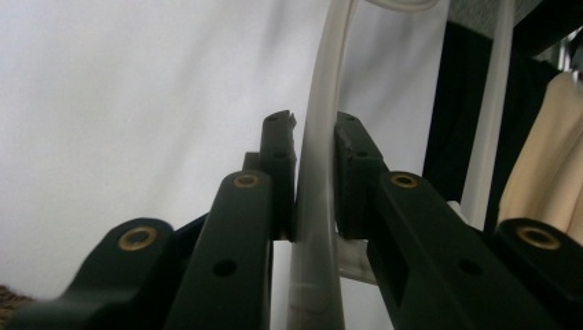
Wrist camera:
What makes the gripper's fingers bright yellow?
They aren't bright yellow; the gripper's fingers are dark, nearly black.
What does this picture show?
It shows a dark two-fingered gripper around a pale, translucent strip or tube, over a white surface.
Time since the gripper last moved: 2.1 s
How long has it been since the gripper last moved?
It has been 2.1 seconds since the gripper last moved.
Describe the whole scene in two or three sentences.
Two dark gripper fingers with brass-coloured round fittings reach into view, with a pale, translucent strip or tube running between them. Behind them is a plain white surface that fills much of the view. On the right are a dark area, another pale strip and something beige.
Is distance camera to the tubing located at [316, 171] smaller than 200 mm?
yes
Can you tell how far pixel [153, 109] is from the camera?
Somewhere near 209 mm.
